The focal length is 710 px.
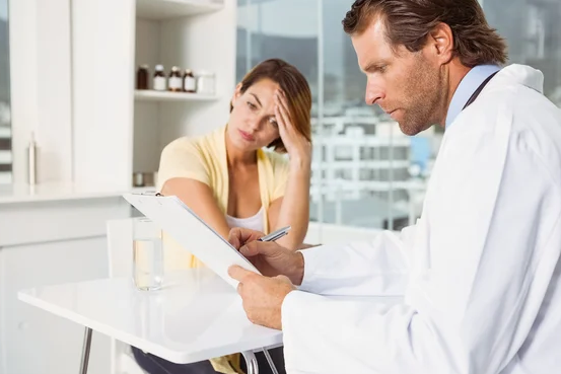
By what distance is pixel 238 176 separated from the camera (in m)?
2.32

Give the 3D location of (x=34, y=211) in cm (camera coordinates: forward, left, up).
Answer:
(256, 88, -9)

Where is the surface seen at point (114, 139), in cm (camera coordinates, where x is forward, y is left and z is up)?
(288, 67, 19)

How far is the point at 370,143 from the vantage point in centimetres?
468

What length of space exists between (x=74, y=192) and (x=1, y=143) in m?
0.59

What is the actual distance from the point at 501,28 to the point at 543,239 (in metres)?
3.37

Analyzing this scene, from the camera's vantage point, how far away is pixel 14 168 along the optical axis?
10.1 ft

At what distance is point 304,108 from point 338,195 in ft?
8.10

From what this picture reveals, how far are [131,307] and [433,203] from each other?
0.68 metres

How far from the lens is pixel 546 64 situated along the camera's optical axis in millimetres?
4118

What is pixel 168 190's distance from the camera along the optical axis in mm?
2170

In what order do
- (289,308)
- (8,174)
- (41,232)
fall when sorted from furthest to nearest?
(8,174) → (41,232) → (289,308)

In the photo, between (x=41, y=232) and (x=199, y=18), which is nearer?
(x=41, y=232)

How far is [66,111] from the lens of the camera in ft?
10.3

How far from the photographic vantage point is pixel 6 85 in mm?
3079

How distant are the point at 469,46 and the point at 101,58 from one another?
1947 millimetres

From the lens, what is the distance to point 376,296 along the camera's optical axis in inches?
62.2

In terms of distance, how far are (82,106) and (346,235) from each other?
2085 millimetres

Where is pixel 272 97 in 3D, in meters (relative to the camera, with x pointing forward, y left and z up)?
(2.24, 0.03, 0.28)

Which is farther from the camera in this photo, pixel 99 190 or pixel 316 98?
pixel 316 98

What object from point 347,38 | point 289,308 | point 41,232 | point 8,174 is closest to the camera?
point 289,308

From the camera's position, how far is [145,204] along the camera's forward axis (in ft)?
4.68
